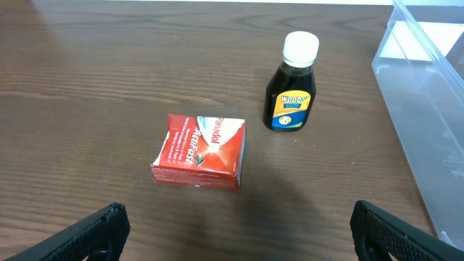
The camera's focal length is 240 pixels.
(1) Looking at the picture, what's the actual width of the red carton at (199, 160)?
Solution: 7.8 centimeters
